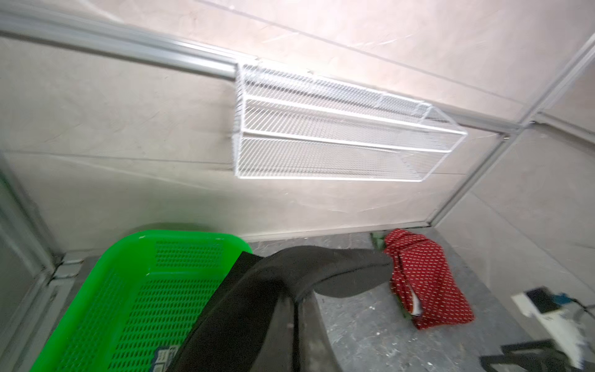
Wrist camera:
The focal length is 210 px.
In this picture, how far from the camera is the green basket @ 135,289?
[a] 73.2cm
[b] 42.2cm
[b]
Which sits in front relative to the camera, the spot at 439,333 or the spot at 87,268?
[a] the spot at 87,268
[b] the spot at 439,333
[a]
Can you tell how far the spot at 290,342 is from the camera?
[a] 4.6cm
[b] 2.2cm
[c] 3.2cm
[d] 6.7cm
[d]
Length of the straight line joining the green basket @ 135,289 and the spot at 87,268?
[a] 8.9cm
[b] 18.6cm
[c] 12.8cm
[c]
